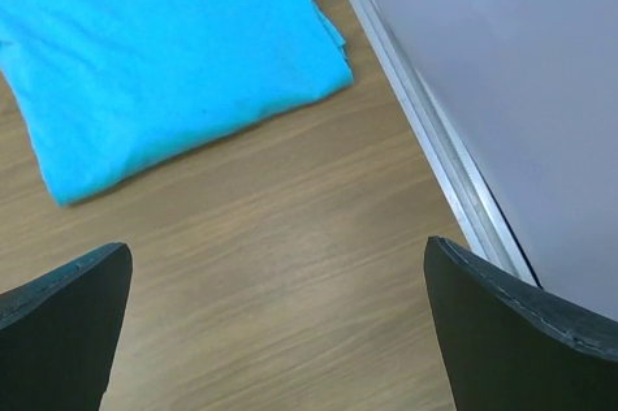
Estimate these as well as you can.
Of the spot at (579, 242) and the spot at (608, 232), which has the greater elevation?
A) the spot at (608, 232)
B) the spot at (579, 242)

A

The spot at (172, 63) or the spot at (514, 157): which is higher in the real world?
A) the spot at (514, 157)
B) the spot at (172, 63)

A

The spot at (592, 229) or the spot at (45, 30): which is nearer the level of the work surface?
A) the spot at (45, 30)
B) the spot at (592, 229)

A

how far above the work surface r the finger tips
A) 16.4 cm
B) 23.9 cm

B

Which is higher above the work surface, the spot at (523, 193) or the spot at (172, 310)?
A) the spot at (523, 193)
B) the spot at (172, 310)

A

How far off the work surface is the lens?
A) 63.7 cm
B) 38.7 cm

B

